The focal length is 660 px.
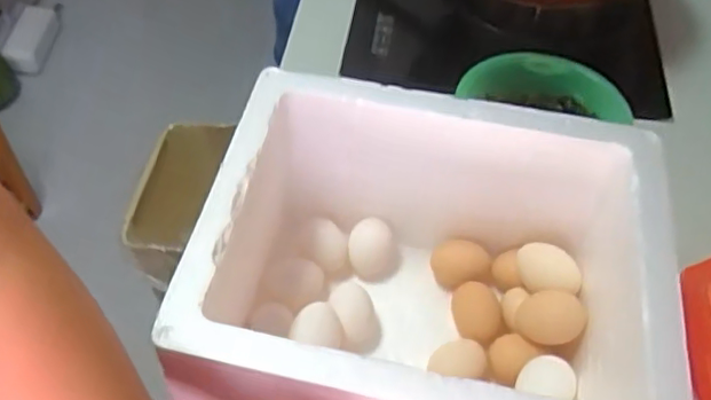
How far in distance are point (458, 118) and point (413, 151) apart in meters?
0.05

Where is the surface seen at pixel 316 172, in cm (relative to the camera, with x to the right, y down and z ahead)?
(-3.7, -2.5, 61.3)

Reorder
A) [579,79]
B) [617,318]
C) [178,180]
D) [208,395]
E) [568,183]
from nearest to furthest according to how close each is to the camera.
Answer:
[208,395] < [617,318] < [568,183] < [579,79] < [178,180]

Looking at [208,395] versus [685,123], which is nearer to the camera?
[208,395]

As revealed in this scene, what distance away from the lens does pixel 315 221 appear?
613 millimetres

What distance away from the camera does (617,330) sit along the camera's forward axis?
1.559 ft

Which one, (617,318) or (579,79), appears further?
(579,79)

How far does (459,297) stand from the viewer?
612mm

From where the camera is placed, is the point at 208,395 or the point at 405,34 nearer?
the point at 208,395

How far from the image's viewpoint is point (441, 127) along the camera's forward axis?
0.55 metres

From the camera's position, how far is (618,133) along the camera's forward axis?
52.7 centimetres

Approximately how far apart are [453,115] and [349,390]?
0.26 metres

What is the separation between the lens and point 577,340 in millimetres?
532

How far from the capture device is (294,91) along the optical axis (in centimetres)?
54.3

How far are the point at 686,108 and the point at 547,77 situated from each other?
0.23 m

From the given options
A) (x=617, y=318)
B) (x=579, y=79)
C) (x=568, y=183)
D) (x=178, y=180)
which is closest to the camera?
(x=617, y=318)

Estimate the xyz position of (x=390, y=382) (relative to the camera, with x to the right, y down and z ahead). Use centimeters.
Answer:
(2.0, 10.6, 37.9)

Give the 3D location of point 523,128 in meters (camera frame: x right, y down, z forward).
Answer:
(0.130, -0.054, 0.535)

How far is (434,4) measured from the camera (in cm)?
120.6

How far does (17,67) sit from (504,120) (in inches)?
84.80

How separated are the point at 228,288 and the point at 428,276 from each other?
186mm

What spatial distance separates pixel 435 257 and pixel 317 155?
14.6 cm

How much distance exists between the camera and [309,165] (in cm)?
60.7
